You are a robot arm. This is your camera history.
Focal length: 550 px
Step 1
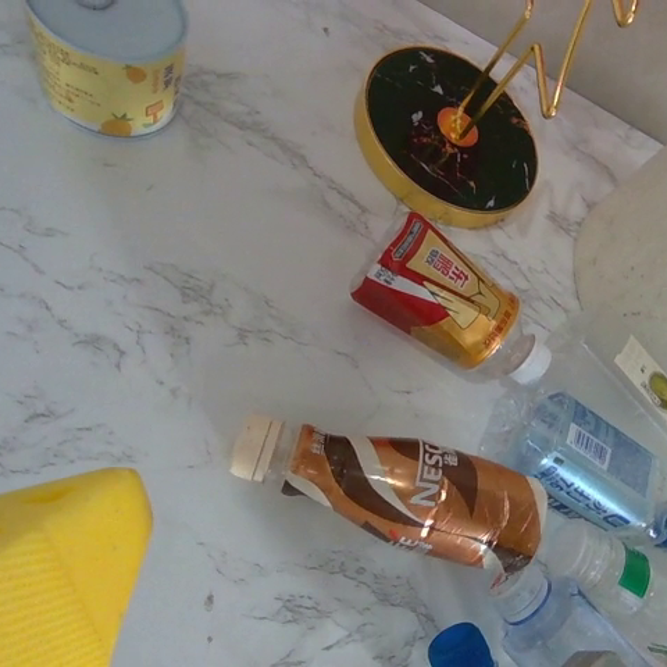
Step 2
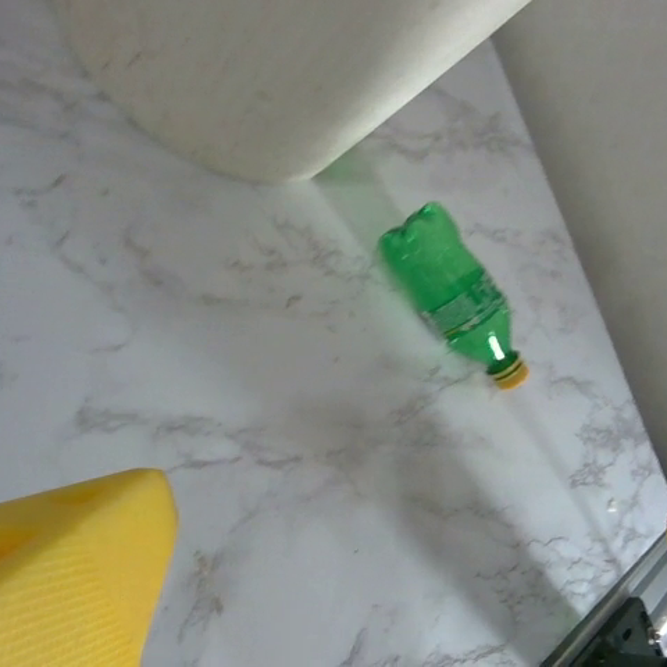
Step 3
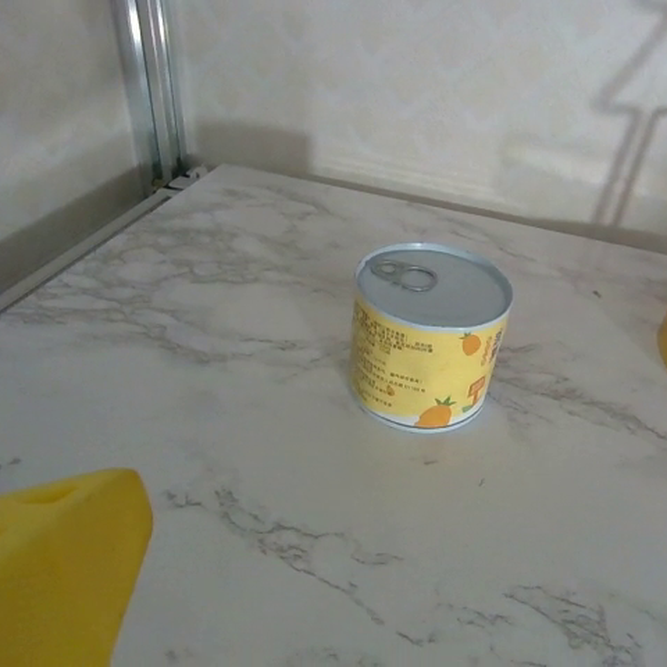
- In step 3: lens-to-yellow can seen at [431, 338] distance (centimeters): 23.1
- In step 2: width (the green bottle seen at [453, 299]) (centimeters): 6.2
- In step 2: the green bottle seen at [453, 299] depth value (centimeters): 40.9
